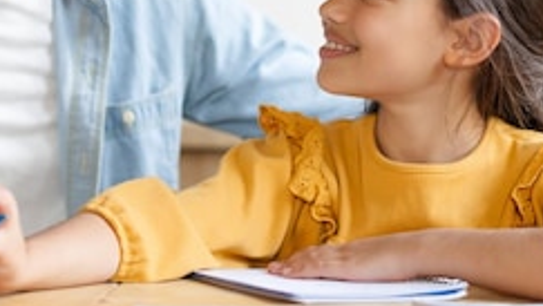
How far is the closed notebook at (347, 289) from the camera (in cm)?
125.0
